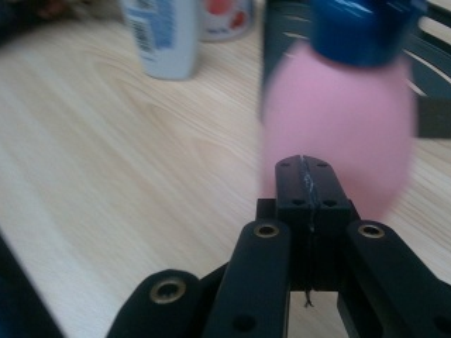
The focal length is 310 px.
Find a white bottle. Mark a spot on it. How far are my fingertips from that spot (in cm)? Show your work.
Where the fingertips would meet: pixel (294, 186), depth ~ 11.2 cm
White bottle: pixel (164, 20), depth ~ 23.3 cm
Forward = object depth - fingertip depth = 23.3 - 11.2 = 12.1 cm
Right of the fingertips ~ -9.0 cm
Down from the fingertips ~ -12.0 cm
Total distance = sqrt(forward**2 + right**2 + down**2) = sqrt(12.1**2 + (-9.0)**2 + (-12.0)**2) = 19.3 cm
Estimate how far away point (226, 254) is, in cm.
17.5
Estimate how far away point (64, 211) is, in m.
0.189
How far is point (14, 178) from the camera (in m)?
0.203
